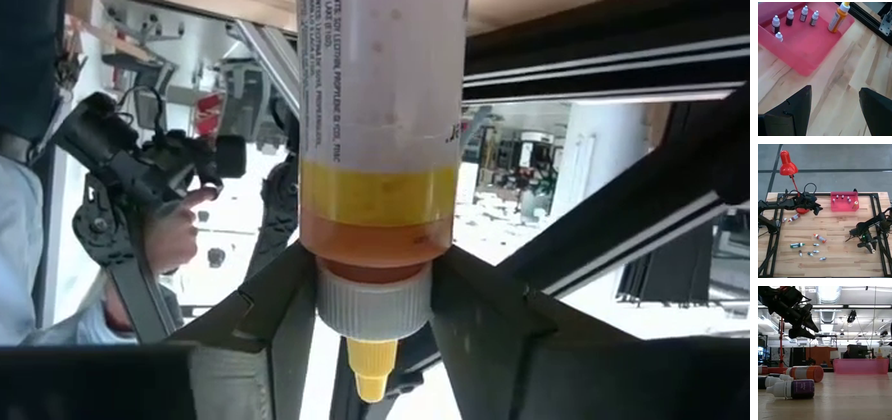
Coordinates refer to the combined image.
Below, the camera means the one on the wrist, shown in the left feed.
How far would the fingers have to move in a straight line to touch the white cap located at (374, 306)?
Measured at the fingertips, my distance to the white cap located at (374, 306) is 21 millimetres.
